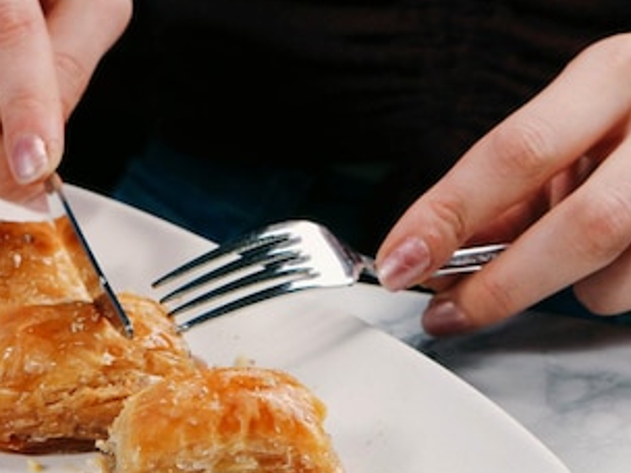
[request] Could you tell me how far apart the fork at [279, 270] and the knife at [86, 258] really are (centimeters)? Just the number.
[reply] 5.3
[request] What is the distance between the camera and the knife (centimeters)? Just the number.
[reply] 65.1
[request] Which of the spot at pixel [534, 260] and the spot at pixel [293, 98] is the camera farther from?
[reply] spot at pixel [293, 98]
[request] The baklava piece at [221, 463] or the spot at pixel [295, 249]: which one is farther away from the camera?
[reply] spot at pixel [295, 249]
